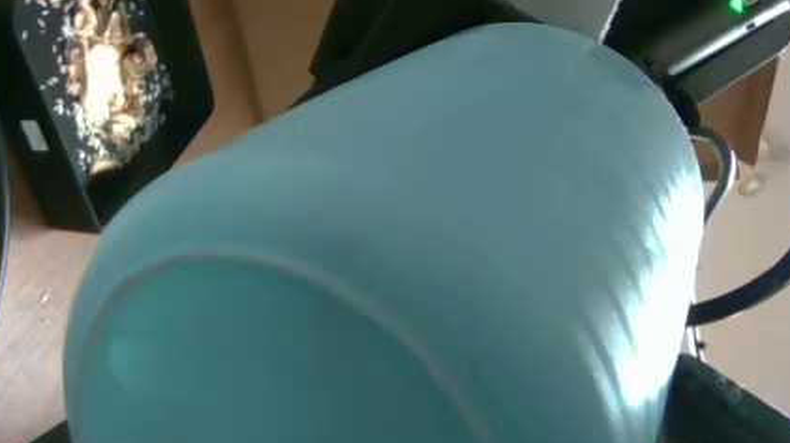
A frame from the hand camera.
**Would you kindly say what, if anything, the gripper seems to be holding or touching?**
It seems to be holding or touching a smooth, pale blue-green rounded object.

**Next target the cup at (389, 248): what gripper-frame move gets the fingertips there? Roughly is fine.**
0 centimetres to the left, 4 centimetres up and 3 centimetres back in the hand's frame.

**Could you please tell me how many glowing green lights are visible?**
There is one glowing green light.

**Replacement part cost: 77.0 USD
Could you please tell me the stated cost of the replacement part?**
77.0 USD

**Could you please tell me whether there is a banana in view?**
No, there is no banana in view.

